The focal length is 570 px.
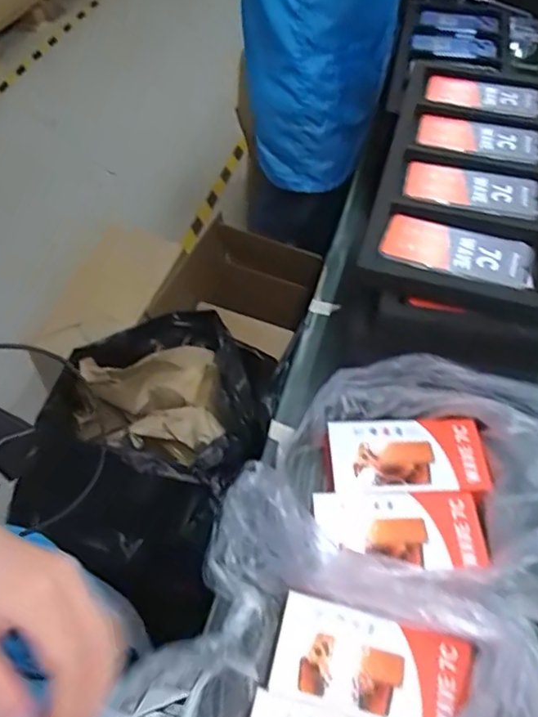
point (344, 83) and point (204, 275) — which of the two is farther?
point (204, 275)

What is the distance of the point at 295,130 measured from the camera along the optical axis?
3.851 ft

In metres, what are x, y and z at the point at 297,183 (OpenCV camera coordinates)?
(0.063, -0.393, 1.270)

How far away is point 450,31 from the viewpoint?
1.18 metres

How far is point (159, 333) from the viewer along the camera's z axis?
3.552 ft

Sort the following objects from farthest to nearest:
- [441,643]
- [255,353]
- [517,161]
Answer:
1. [255,353]
2. [517,161]
3. [441,643]

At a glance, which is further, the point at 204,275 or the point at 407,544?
the point at 204,275

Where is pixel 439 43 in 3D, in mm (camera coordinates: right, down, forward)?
(353, -653, 1168)

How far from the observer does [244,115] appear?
161.2 centimetres

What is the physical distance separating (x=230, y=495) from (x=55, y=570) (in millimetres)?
395

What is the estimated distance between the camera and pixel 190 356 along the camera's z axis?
3.420 feet

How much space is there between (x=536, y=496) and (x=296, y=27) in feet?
2.94

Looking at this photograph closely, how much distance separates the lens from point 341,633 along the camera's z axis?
575mm

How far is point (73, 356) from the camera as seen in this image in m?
0.94

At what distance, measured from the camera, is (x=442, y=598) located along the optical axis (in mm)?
528

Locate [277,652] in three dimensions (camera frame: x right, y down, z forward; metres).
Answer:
(0.008, 0.284, 0.563)

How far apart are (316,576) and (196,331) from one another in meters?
0.60

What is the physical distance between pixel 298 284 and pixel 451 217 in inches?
30.52

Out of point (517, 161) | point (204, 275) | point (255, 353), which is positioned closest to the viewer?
point (517, 161)

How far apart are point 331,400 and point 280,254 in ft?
2.66

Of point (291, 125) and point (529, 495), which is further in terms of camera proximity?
point (291, 125)

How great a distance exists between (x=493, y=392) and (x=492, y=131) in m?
0.37

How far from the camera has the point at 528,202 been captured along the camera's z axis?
0.71 meters
